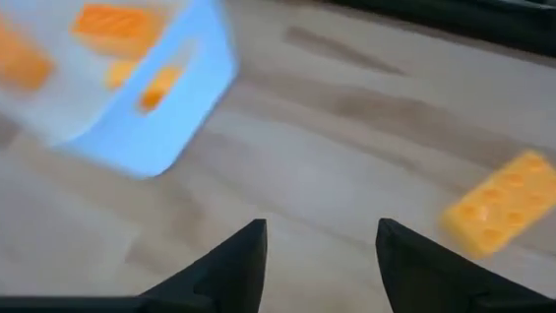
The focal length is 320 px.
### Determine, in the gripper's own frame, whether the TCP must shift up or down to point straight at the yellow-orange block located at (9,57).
It's up in the gripper's frame.

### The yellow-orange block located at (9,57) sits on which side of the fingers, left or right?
It's left for the yellow-orange block located at (9,57).

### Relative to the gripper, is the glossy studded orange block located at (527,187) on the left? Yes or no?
No.

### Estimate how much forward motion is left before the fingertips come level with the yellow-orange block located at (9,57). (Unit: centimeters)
About 16.3 cm along the axis.

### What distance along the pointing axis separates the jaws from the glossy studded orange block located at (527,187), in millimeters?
Around 66 mm to go.

